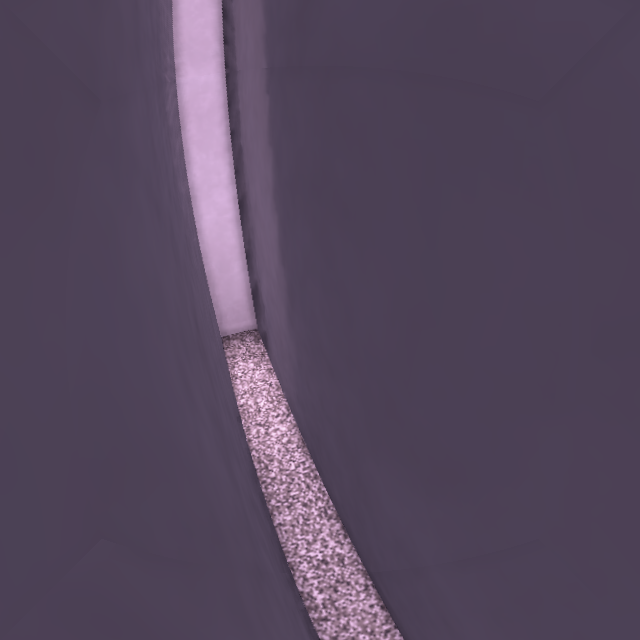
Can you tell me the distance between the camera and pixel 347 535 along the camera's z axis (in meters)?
0.73

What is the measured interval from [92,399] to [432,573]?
0.43 meters

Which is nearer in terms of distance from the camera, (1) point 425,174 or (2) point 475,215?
(2) point 475,215

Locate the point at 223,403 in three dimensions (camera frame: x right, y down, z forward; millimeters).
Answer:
(-158, 136, 501)

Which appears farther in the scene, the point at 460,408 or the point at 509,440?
the point at 460,408

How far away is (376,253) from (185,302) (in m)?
0.20

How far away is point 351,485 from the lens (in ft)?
1.88

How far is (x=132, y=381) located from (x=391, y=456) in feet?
1.09

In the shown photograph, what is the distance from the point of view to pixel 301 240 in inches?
19.60

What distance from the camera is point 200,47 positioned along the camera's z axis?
80.3cm

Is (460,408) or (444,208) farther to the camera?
(460,408)

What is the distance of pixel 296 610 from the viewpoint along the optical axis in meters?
0.35

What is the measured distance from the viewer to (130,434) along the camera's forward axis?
82 mm

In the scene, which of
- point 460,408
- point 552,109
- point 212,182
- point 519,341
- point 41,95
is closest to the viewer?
point 41,95

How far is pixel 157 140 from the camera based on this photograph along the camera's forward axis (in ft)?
0.91

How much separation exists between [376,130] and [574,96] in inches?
6.67

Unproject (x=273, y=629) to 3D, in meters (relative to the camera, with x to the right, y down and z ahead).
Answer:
(-0.032, 0.214, 0.149)

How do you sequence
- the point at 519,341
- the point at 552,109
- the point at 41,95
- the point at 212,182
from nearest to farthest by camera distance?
1. the point at 41,95
2. the point at 552,109
3. the point at 519,341
4. the point at 212,182

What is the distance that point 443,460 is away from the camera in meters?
0.25

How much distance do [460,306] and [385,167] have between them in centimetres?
12.4

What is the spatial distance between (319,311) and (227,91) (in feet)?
3.15

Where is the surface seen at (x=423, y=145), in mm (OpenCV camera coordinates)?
(68, -115, 184)

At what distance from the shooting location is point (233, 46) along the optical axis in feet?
2.21
